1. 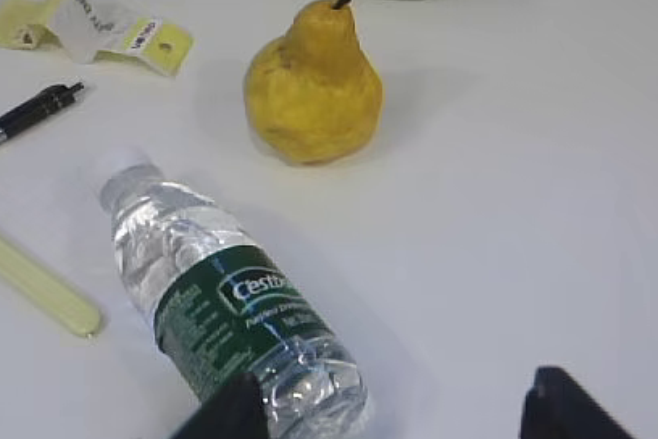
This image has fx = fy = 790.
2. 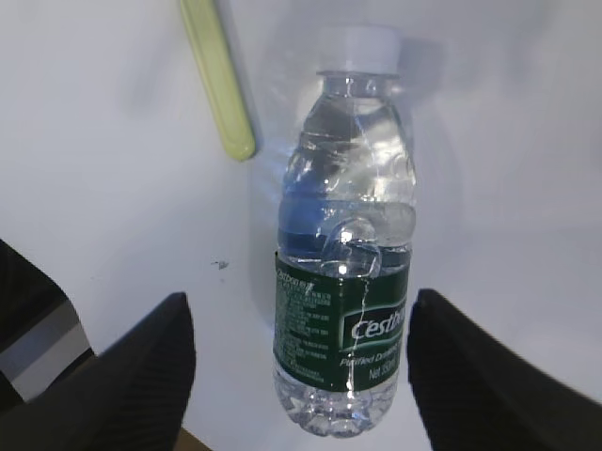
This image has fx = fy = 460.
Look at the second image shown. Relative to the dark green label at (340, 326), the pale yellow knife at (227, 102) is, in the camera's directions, 5.0 centimetres left, 9.7 centimetres up and 2.2 centimetres forward.
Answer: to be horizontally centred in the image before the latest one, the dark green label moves right.
